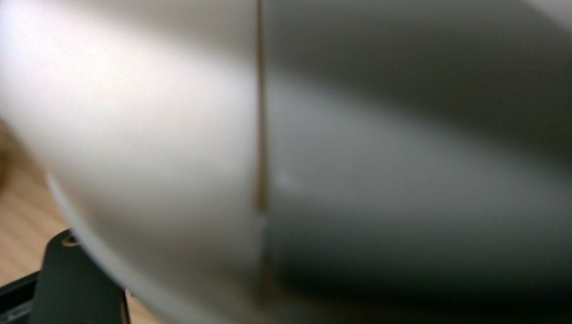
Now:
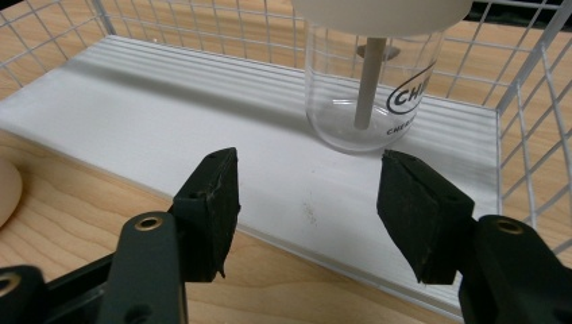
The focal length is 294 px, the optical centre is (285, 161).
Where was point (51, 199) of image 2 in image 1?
[28, 193]
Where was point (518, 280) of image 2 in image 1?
on the gripper
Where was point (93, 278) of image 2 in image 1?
on the gripper
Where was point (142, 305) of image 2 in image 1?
on the gripper
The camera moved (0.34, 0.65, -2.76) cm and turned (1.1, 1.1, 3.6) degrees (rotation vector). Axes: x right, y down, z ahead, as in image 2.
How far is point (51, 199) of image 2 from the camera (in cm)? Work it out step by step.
Match in image 1: (28, 193)
Lens distortion: small
Corrected for the turn = (28, 193) rotated by (-1.1, -1.1, -3.6) degrees = (20, 216)
Shift in x = 20 - 51 = -31 px
Pixels from centre = 20 - 285 = -265 px
Depth = (focal length · move right - pixels from centre · move ahead) / shift = (294 · 0.34 - (-265) · (-2.76)) / (-31) = (99.96 - 731.4) / (-31) = -631.44 / (-31) = 20.4 cm
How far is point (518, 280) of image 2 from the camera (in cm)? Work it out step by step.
Match in image 1: it moves with the camera, so can't triangulate
Depth by eye ≈ 5.3 cm
